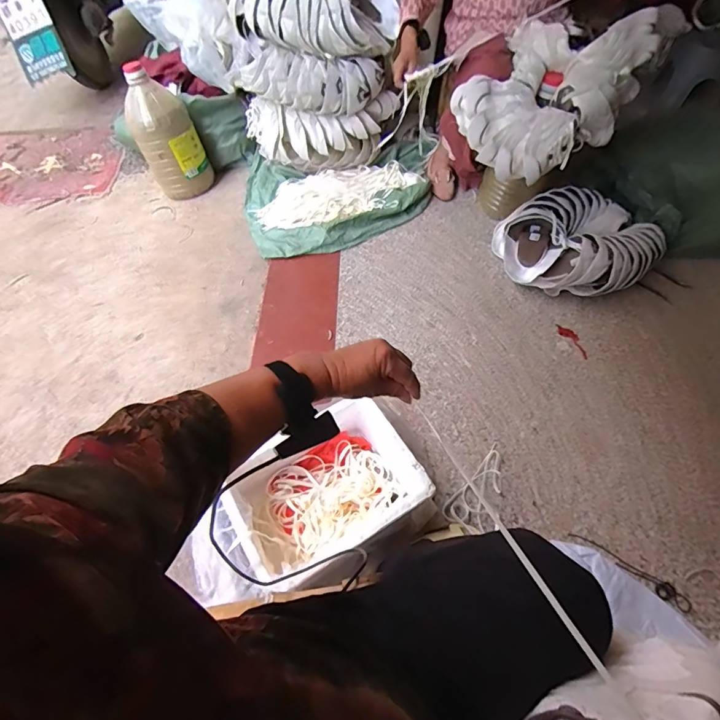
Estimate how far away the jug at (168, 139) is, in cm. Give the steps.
Edges: (128, 62), (196, 197)
Actual span: about 52.6 cm
Apparent span = sqrt((196 - 128)^2 + (197 - 62)^2) = 151 px
Focal length: about 420 px
Distance from the camera = focal length * actual span / apparent span = 420 * 52.6 / 151 = 146.3 cm
